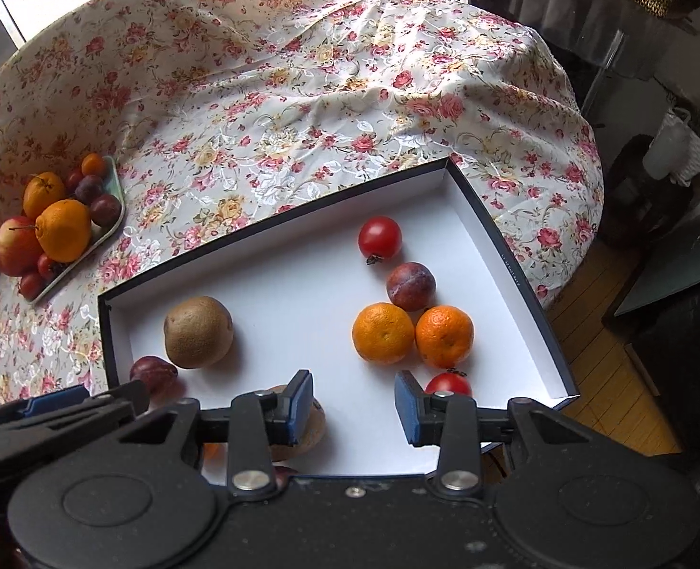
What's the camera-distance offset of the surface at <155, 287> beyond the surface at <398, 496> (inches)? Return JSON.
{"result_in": 8.8}
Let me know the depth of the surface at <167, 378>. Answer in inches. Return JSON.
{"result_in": 9.6}
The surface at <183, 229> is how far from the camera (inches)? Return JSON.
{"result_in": 12.5}
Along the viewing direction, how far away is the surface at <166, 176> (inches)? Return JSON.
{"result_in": 13.8}
